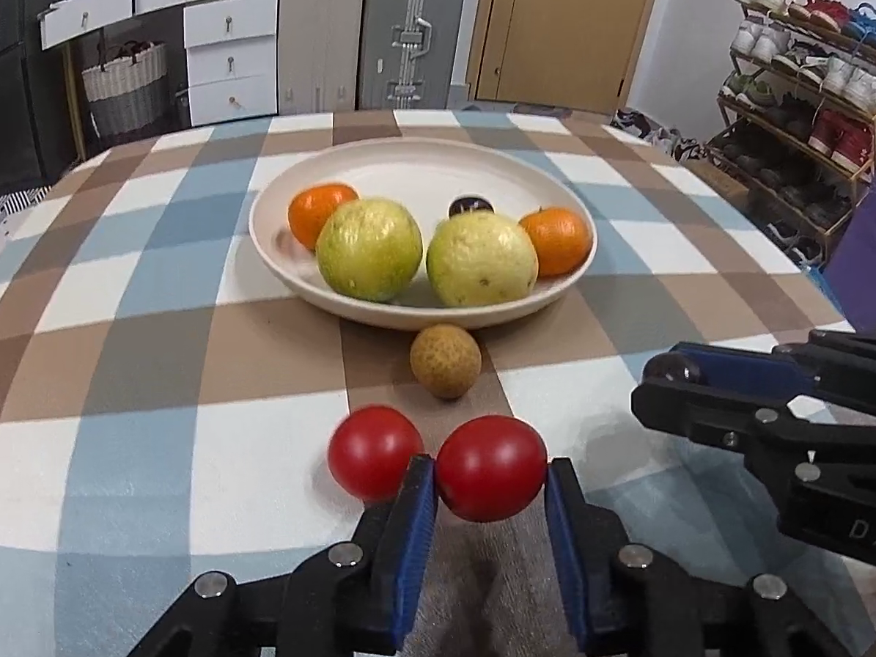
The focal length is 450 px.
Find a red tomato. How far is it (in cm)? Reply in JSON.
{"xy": [490, 469], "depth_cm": 11.0}
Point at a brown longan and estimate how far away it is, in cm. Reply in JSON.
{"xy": [446, 361], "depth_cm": 16.9}
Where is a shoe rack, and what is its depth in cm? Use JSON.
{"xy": [811, 106], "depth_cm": 107.8}
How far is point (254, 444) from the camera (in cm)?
15.4
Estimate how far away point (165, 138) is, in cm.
34.0
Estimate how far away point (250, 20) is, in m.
1.012
